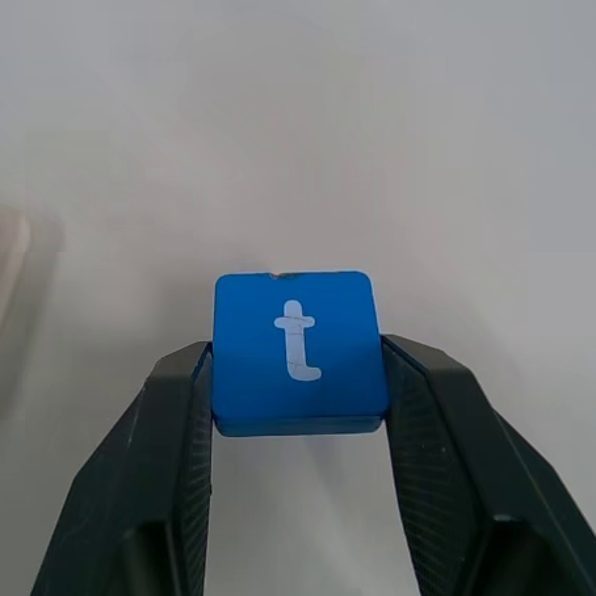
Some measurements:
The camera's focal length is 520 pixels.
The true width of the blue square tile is 0.031 m.
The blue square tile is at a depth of 0.095 m.
